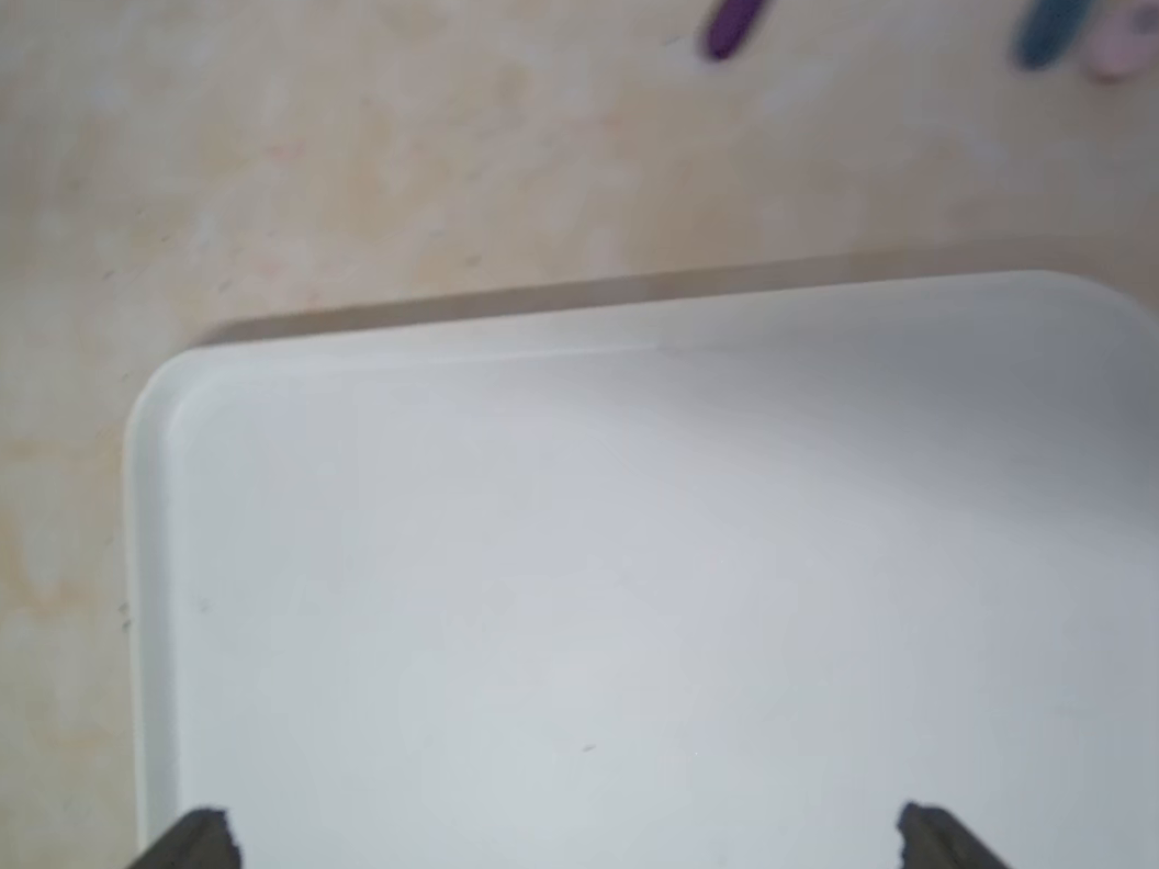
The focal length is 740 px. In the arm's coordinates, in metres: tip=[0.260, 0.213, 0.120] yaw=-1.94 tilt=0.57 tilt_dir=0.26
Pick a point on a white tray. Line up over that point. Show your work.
White tray: pixel (671, 504)
Spot straight below the gripper: (743, 583)
Offset right in the image: about -0.019 m
Offset up in the image: about 0.018 m
Image right, in the arm's axes = (cos(yaw), sin(yaw)) = (cos(-1.94), sin(-1.94)) = (-0.361, -0.933)
Image up, in the arm's axes = (-sin(yaw), cos(yaw)) = (0.933, -0.361)
Move = offset right * image right + offset up * image up = -0.019 * (-0.361, -0.933) + 0.018 * (0.933, -0.361) = (0.024, 0.011) m
Target = tip + move = (0.260, 0.213) + (0.024, 0.011) = (0.284, 0.224) m
Length of the move = sqrt(0.024^2 + 0.011^2) = 0.026 m
Lined up before moving (within 0.02 m)? 0.026 >= 0.02, so no
